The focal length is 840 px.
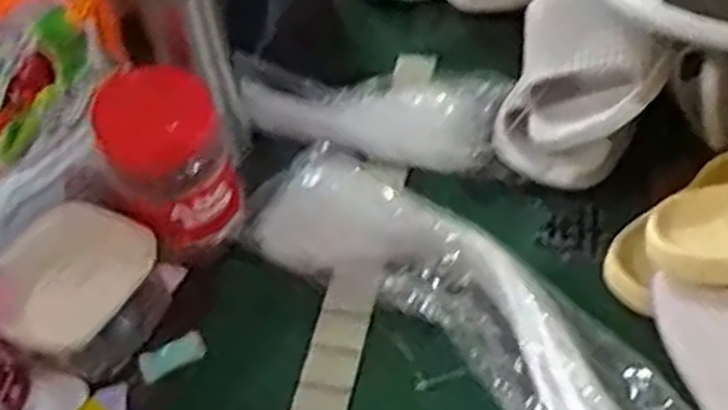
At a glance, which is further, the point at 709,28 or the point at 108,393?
the point at 108,393

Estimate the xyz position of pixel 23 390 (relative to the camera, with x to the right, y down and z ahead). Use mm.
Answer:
(-230, 125, 587)

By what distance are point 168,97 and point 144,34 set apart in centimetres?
7.2

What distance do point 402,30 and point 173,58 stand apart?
34.3cm

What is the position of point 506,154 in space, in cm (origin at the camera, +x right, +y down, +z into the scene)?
(11.4, -4.0, 66.8)

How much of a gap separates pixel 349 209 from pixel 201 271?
0.127 m

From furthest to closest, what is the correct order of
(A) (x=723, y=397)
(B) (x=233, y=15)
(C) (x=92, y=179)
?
(B) (x=233, y=15)
(C) (x=92, y=179)
(A) (x=723, y=397)

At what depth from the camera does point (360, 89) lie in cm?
76.9

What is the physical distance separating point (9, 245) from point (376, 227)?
0.268m

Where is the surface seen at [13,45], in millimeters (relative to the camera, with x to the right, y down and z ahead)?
(-227, -104, 553)

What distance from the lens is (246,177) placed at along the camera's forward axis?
75.1cm

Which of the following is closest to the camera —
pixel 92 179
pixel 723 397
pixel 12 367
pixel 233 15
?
pixel 723 397

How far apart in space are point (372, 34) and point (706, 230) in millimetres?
480

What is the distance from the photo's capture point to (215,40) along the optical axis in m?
0.674

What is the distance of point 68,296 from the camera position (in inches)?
23.59

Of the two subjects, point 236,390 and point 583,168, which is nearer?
point 236,390

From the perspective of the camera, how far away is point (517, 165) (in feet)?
2.195

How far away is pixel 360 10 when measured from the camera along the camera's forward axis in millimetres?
937

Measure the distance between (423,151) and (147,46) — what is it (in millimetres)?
241

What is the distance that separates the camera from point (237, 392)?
605 millimetres

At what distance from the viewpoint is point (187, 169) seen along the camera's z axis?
61.7 centimetres

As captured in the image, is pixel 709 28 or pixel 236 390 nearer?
pixel 709 28

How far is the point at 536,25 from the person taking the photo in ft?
2.162
